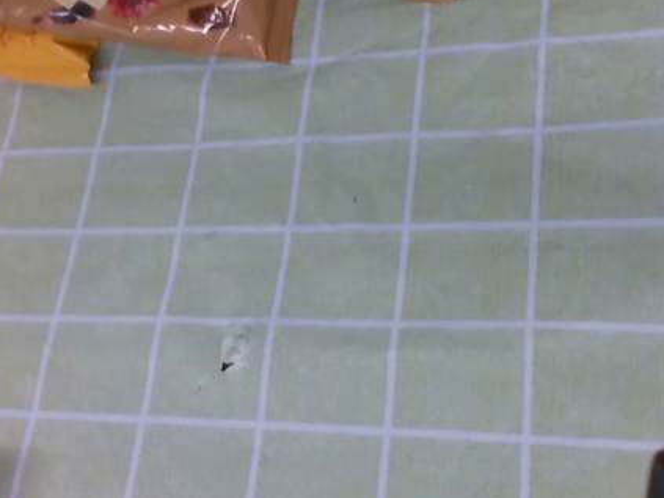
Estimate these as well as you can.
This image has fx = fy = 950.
Does the spot at (171, 2) or the spot at (347, 292) sit farther from the camera?
As for the spot at (171, 2) and the spot at (347, 292), the farther away is the spot at (171, 2).
I want to know how far the spot at (171, 391) is from the spot at (542, 344).
The Euclidean distance from the spot at (171, 391) to the spot at (542, 344) measures 139 millimetres.
Quick check: how far is the spot at (171, 2) from the spot at (347, 292)?
Between the spot at (171, 2) and the spot at (347, 292), the distance is 154 millimetres.
camera to the spot at (319, 413) distance pls
The spot at (319, 413) is at a depth of 341 millimetres.
What's the straight distance from the spot at (319, 413) over to the spot at (251, 413)?
The segment joining the spot at (319, 413) and the spot at (251, 413) has a length of 26 millimetres.
Checking: how far is the spot at (251, 413) from my camera right now?
The spot at (251, 413) appears at a camera distance of 349 millimetres.
What's the range from the camera to the spot at (171, 391)?
In camera coordinates, the spot at (171, 391) has a depth of 362 millimetres.
